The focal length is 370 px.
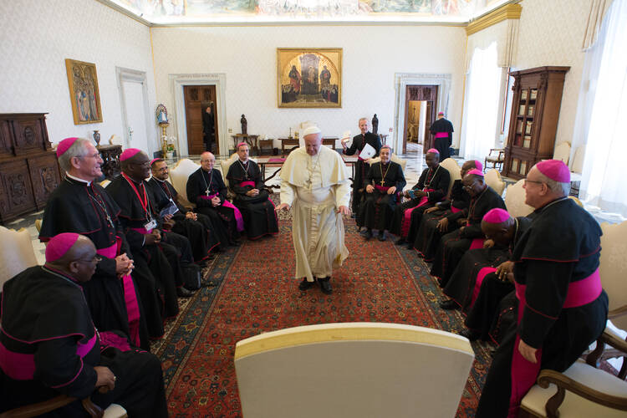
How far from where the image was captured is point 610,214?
7492 mm

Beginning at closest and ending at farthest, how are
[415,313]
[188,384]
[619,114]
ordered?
1. [188,384]
2. [415,313]
3. [619,114]

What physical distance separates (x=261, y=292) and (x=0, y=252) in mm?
2507

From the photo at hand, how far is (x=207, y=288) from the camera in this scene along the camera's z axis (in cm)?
453

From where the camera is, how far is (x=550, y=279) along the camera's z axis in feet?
6.08

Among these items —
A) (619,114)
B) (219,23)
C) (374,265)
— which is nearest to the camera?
(374,265)

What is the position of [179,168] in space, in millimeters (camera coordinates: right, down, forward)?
(-2141, -647, 5867)

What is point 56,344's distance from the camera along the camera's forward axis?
5.56ft

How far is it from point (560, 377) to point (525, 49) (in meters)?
12.0

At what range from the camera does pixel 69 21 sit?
967 centimetres

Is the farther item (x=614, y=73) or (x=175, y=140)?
(x=175, y=140)

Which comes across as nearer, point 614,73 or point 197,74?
point 614,73

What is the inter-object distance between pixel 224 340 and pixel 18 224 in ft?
19.2

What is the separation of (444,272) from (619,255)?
180cm

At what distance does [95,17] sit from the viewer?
35.5ft

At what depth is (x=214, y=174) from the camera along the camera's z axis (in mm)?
5840

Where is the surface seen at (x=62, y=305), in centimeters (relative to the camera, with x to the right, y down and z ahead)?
(-121, 47, 177)

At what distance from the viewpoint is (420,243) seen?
538 centimetres

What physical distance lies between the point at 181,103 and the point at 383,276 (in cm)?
1328

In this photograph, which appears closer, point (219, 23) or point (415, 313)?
point (415, 313)

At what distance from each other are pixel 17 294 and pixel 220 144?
1433cm

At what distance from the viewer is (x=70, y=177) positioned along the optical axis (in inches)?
104

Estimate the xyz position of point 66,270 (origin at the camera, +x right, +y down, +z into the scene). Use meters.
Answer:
(-1.29, 0.32, 1.93)
